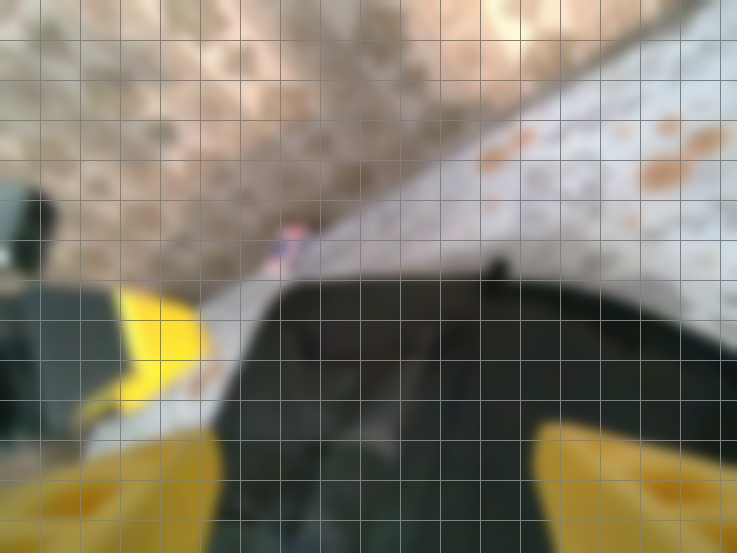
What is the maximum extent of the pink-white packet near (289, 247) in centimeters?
7.6

